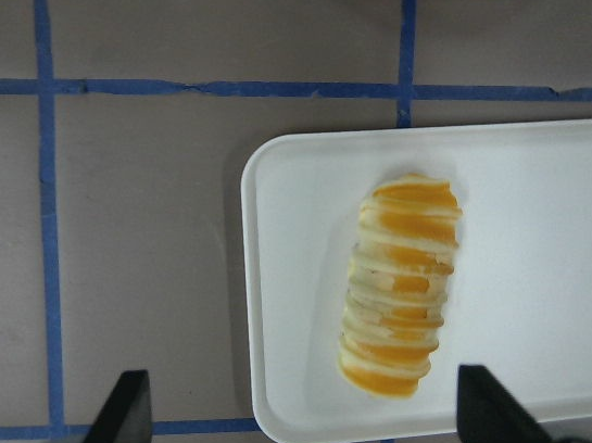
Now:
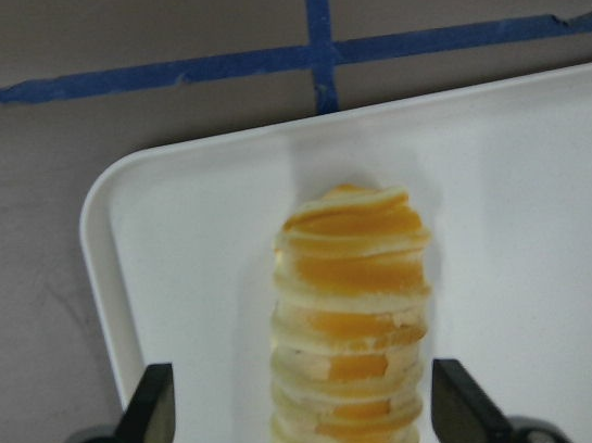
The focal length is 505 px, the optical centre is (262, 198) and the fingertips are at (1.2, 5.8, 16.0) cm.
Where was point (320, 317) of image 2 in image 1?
[393, 249]
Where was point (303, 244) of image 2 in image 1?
[387, 204]
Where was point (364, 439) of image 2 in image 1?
[408, 332]
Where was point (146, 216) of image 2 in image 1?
[279, 178]
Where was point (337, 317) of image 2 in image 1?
[404, 250]
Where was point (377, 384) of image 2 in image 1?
[421, 296]
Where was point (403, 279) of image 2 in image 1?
[444, 234]
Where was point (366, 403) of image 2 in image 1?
[413, 307]
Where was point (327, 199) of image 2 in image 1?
[403, 179]
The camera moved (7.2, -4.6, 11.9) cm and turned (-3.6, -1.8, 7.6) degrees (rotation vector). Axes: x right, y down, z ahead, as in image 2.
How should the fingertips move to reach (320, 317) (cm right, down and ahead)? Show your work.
Same point in image 1: (393, 249)
Lens distortion: small
Corrected for the turn = (393, 249) rotated by (3.6, 1.8, -7.6) degrees = (413, 199)
Parallax in y = 199 − 317 = -118 px
Pixels from centre = 199 − 198 = 1 px
Depth = (focal length × move down − pixels from centre × move ahead) / parallax = (505 × (-4.6) − 1 × 11.9) / (-118) = (-2323 − 11.9) / (-118) = -2334.9 / (-118) = 19.8 cm
Right of the camera = (x − centre x) × depth / focal length = (320 − 262) × 19.8 / 505 = 2.3 cm
Down from the camera = (y − centre y) × depth / focal length = (317 − 198) × 19.8 / 505 = 4.7 cm
From the fingertips = (right, down, depth) − fingertips = (2.3, 4.7, 19.8) − (1.2, 5.8, 16.0) = (1.1, -1.1, 3.8) cm
Would the fingertips close on that exact spot? no
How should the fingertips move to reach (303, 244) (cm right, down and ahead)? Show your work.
Same point in image 1: (387, 204)
Lens distortion: small
Corrected for the turn = (387, 204) rotated by (3.6, 1.8, -7.6) degrees = (402, 154)
Parallax in x = 402 − 303 = 99 px
Pixels from centre = 402 − 262 = 140 px
Depth = (focal length × move right − pixels from centre × move ahead) / parallax = (505 × 7.2 − 140 × 11.9) / 99 = (3636 − 1666) / 99 = 1970 / 99 = 19.9 cm
Right of the camera = (x − centre x) × depth / focal length = (303 − 262) × 19.9 / 505 = 1.6 cm
Down from the camera = (y − centre y) × depth / focal length = (244 − 198) × 19.9 / 505 = 1.8 cm
From the fingertips = (right, down, depth) − fingertips = (1.6, 1.8, 19.9) − (1.2, 5.8, 16.0) = (0.4, -4.0, 3.9) cm
Would the fingertips close on that exact spot? no
